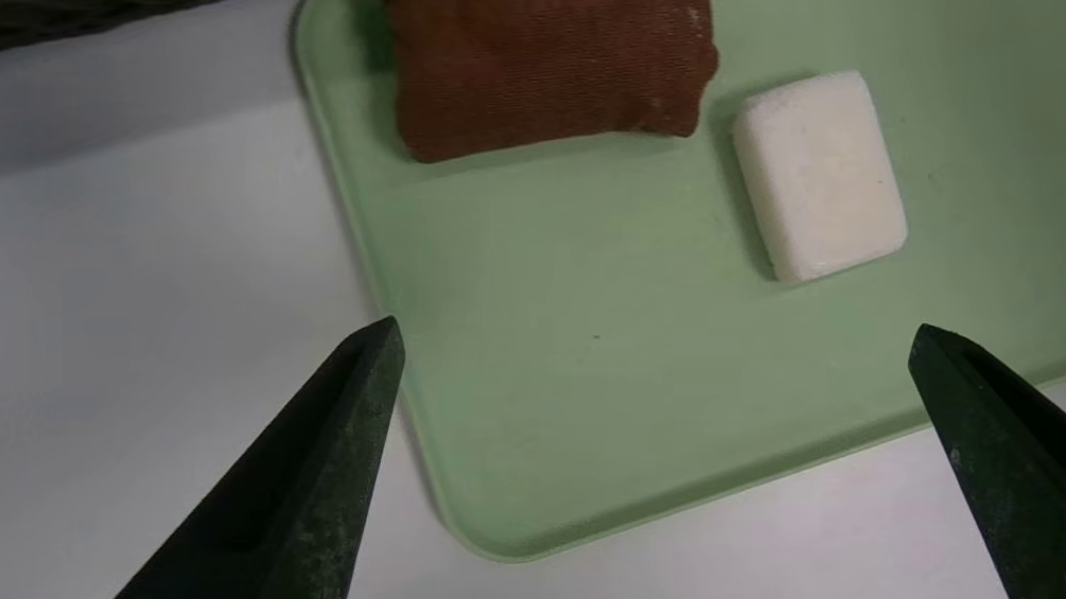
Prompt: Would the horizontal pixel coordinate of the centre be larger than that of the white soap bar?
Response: no

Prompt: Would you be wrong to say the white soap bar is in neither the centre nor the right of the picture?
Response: yes

